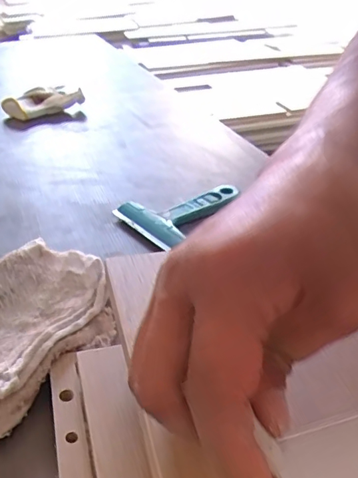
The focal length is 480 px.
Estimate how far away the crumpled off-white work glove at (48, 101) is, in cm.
89.0
